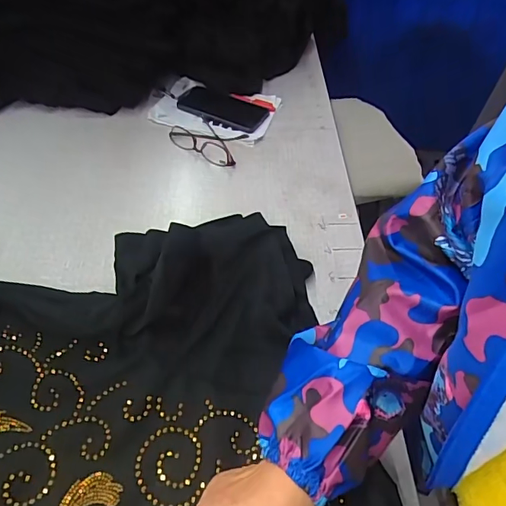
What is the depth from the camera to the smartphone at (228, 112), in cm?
87.1
